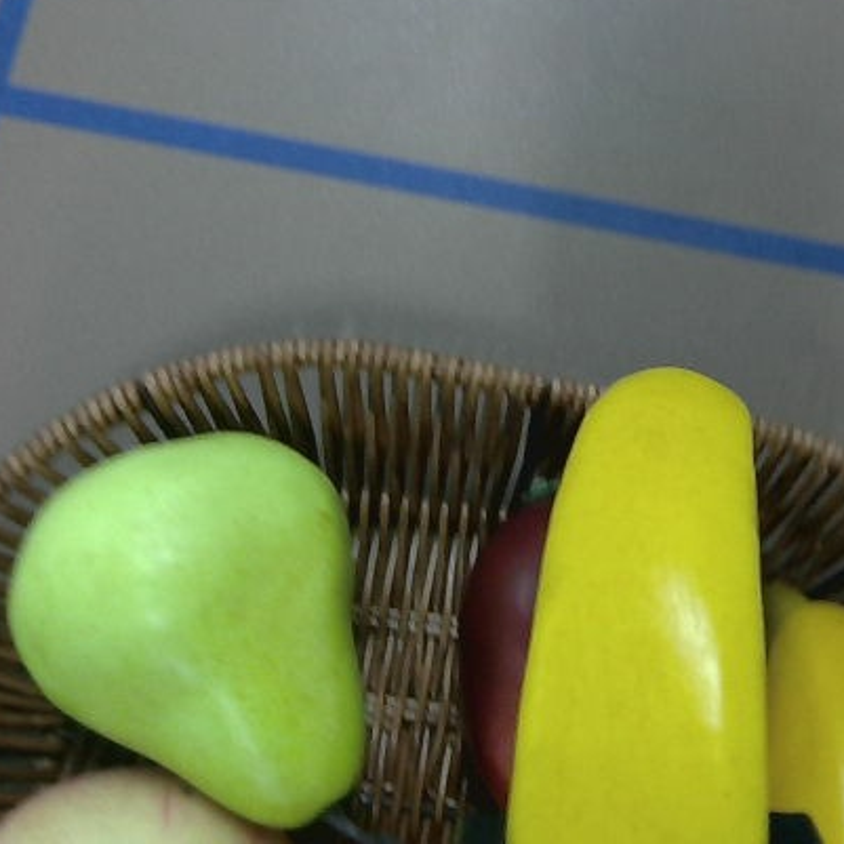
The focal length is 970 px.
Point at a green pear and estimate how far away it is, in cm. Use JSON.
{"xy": [190, 613], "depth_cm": 20.6}
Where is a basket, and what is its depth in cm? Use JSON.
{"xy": [400, 394], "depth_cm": 25.5}
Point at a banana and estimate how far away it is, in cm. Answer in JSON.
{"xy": [642, 636], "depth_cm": 15.1}
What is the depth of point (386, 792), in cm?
26.2
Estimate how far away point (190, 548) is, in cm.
21.1
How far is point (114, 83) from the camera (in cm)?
29.8
